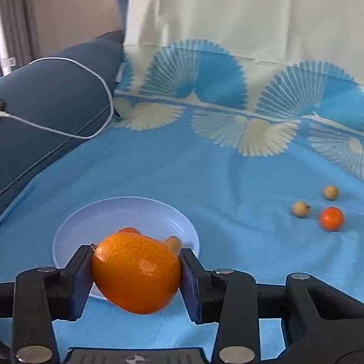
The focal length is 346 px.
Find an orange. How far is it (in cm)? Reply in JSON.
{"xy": [136, 271], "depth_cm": 11.6}
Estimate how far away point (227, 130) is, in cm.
72.2
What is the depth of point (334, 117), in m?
0.649
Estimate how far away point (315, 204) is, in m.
0.525
